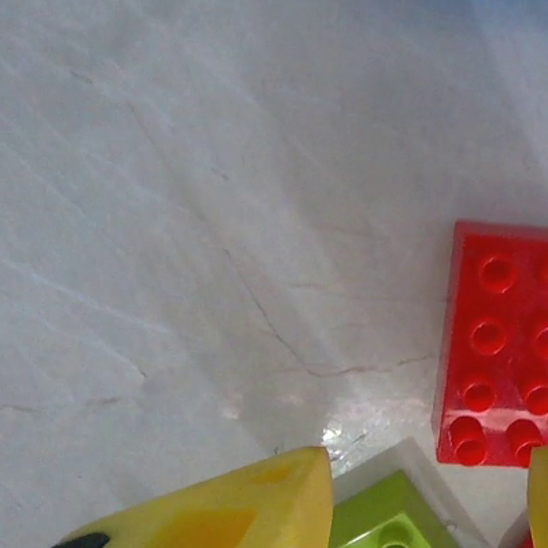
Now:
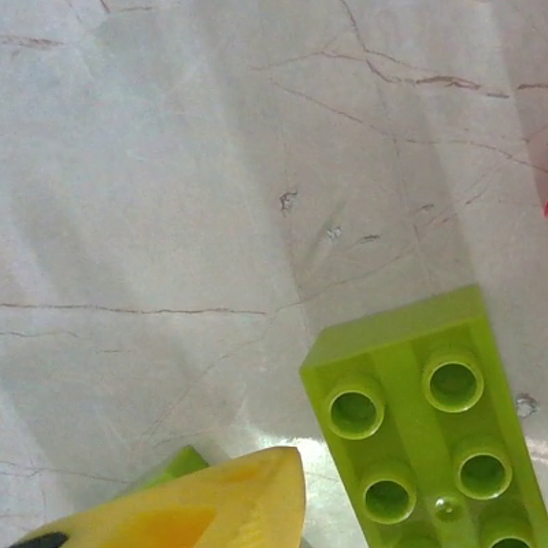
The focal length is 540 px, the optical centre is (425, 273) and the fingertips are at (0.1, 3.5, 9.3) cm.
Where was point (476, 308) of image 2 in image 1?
[399, 503]
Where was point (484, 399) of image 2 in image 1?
out of view
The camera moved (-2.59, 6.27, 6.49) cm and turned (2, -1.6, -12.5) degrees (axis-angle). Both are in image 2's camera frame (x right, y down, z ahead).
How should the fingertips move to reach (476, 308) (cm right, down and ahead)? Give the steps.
Same point in image 1: (399, 503)
Lens distortion: small
With the camera's turn undone = (399, 503) rotated by (-2, 1.6, 12.5) degrees = (362, 515)
Parallax in y = 515 - 308 = 207 px
Pixels from centre = 515 - 273 = 242 px
Depth = (focal length * move down - pixels from centre * move ahead) / parallax = (540 * 6.27 - 242 * 6.49) / 207 = (3385.8 - 1570.58) / 207 = 1815.22 / 207 = 8.8 cm
Right of the camera = (x - centre x) * depth / focal length = (476 - 425) * 8.8 / 540 = 0.8 cm
Down from the camera = (y - centre y) * depth / focal length = (308 - 273) * 8.8 / 540 = 0.6 cm
From the fingertips = (right, down, depth) - fingertips = (0.8, 0.6, 8.8) - (0.1, 3.5, 9.3) = (0.7, -2.9, -0.5) cm
Between the fingers? no
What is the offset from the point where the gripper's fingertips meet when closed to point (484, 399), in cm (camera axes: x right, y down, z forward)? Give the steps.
Same point in image 1: out of view, so can't triangulate
Estimated depth: about 8.6 cm
Right of the camera = (x - centre x) * depth / focal length = (484 - 425) * 8.6 / 540 = 0.9 cm
Down from the camera = (y - centre y) * depth / focal length = (399 - 273) * 8.6 / 540 = 2.0 cm
From the fingertips = (right, down, depth) - fingertips = (0.9, 2.0, 8.6) - (0.1, 3.5, 9.3) = (0.8, -1.5, -0.7) cm
Between the fingers? maybe
